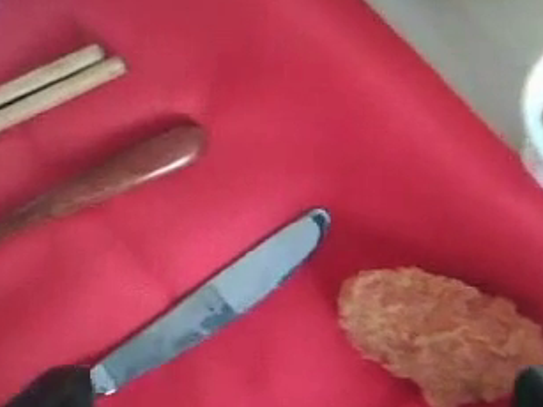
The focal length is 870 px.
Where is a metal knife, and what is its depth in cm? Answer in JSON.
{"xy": [241, 285], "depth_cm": 31.1}
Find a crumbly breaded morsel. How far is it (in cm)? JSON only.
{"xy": [446, 337], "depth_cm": 27.7}
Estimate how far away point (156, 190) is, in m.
0.32
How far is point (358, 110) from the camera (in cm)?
31.0
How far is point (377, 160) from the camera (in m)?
0.31
